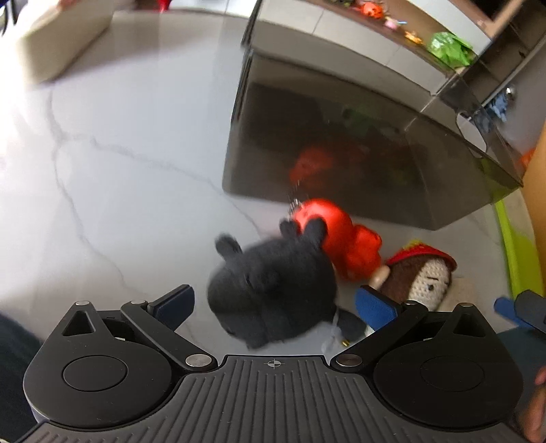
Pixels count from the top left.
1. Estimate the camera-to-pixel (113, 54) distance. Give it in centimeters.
Approximately 25.8 centimeters
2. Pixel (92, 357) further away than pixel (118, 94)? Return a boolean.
False
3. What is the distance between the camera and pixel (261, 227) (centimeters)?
Approximately 21.9 centimeters
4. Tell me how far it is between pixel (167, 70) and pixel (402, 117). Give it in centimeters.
Approximately 29.1 centimeters
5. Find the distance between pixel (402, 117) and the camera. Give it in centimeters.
Approximately 12.6 centimeters
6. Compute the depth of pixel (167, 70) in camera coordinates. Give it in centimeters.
Approximately 26.8 centimeters
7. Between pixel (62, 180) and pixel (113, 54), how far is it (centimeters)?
Approximately 22.8 centimeters
